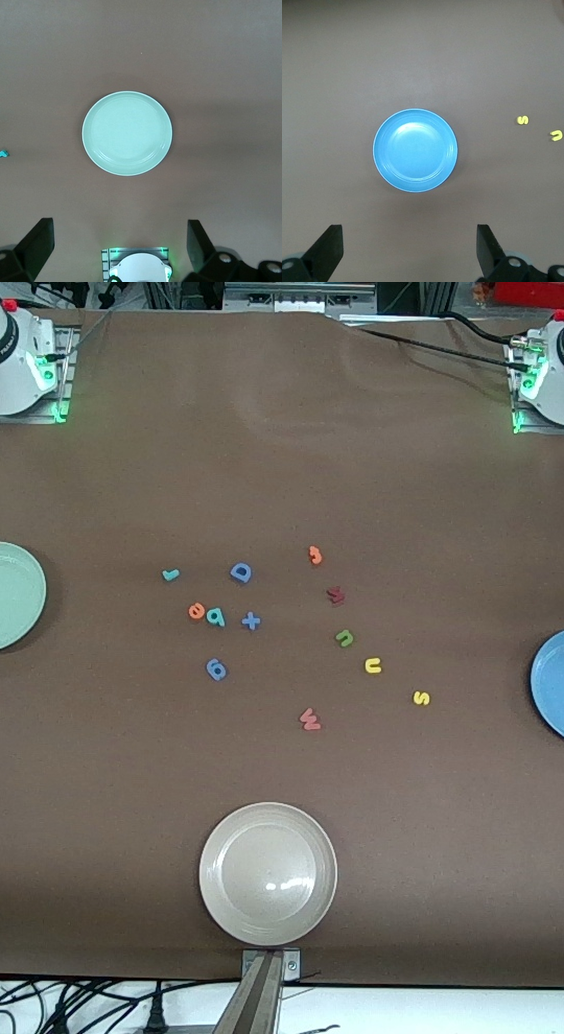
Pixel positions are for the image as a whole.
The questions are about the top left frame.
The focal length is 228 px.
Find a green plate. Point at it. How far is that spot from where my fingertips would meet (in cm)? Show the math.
Where the fingertips would meet: pixel (122, 224), depth ≈ 16.4 cm
Green plate: pixel (127, 133), depth ≈ 52.1 cm
Ahead = object depth - fingertip depth = 52.1 - 16.4 = 35.7 cm
Right of the fingertips ≈ -1.2 cm
Down from the fingertips ≈ -8.0 cm
Straight-line distance = √(ahead² + right² + down²) = √(35.7² + (-1.2)² + (-8.0)²) = 36.6 cm
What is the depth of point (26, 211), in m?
0.598
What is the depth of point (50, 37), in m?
0.444
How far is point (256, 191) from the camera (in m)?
0.605
